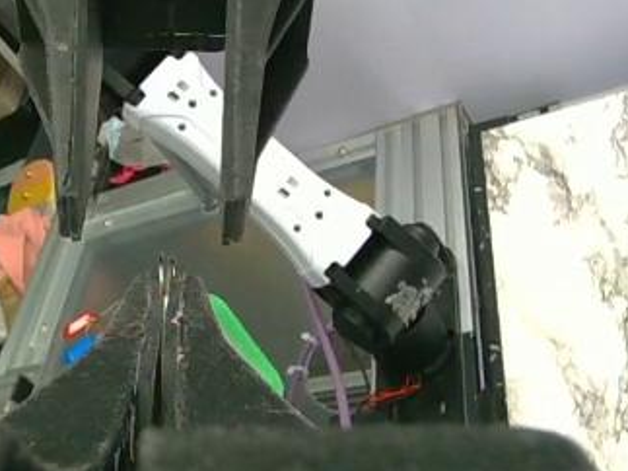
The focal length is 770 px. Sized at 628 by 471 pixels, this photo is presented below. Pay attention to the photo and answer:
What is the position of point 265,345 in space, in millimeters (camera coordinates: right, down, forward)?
(-49, 105, 747)

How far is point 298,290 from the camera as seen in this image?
30.41 inches

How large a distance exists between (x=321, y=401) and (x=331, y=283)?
166mm

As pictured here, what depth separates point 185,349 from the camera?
10.1 centimetres

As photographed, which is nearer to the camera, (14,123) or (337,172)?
(337,172)

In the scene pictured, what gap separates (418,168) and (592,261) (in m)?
0.21

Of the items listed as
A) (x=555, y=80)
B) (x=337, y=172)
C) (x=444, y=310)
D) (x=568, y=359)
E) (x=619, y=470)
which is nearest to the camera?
(x=619, y=470)

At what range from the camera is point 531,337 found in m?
0.63

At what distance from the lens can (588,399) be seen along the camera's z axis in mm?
583

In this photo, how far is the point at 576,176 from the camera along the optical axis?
70.9 cm

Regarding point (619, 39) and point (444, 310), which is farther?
point (619, 39)

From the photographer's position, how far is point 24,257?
2060 millimetres

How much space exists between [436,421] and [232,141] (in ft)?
1.63

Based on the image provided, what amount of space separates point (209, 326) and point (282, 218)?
435 millimetres

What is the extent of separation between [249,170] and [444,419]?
49.4 centimetres

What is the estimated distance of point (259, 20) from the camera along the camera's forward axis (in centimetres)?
16.1

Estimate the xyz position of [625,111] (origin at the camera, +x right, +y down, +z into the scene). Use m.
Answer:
(0.279, -0.113, 0.730)

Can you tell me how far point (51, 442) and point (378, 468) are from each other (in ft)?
0.15

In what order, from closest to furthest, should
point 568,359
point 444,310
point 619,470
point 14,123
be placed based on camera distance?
1. point 619,470
2. point 568,359
3. point 444,310
4. point 14,123

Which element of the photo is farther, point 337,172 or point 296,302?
point 337,172

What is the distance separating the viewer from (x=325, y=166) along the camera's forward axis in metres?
0.87

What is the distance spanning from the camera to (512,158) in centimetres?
75.7

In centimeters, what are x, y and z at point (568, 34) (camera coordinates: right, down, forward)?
(23.9, -19.2, 75.4)
